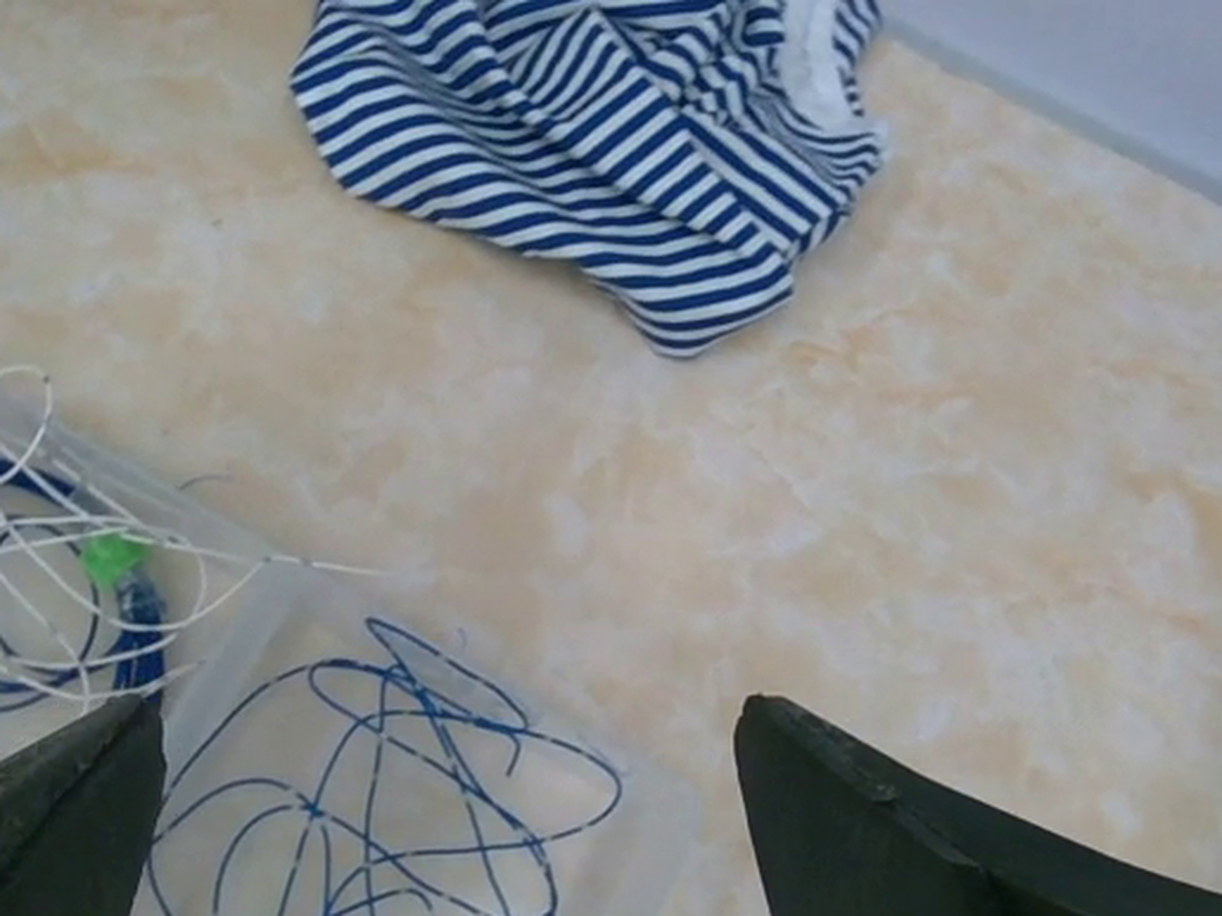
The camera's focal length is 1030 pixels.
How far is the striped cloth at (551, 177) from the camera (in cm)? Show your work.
Actual size ≈ 20.7 cm
Opposite edges: (335, 177), (869, 177)
Size in pixels = 869 - 335 = 534 px
Depth = focal length · actual size / size in pixels = 1030 · 20.7 / 534 = 39.9 cm
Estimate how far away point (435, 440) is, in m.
0.381
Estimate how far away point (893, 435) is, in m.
0.407
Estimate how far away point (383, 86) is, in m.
0.384
